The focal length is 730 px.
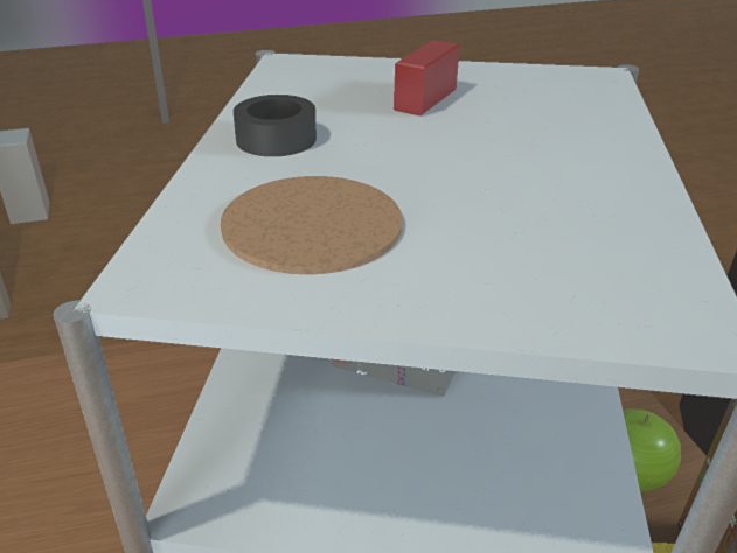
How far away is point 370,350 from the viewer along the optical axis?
0.29m

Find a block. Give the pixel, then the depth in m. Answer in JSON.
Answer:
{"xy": [425, 77], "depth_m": 0.457}

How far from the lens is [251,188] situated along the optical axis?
1.271 ft

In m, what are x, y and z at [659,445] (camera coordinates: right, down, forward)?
(0.232, 0.135, 0.589)

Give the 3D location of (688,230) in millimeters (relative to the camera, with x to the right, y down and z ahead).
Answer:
(152, -22, 357)

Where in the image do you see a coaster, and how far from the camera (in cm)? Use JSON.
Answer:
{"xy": [311, 225], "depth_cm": 34.8}

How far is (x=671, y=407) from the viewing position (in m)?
1.93

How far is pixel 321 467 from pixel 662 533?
323 millimetres

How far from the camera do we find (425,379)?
1.555 feet

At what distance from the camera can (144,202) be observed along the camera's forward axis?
2808 mm

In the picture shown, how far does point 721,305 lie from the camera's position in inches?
12.09

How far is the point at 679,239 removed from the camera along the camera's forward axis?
350 millimetres

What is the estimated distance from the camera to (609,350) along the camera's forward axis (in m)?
0.28
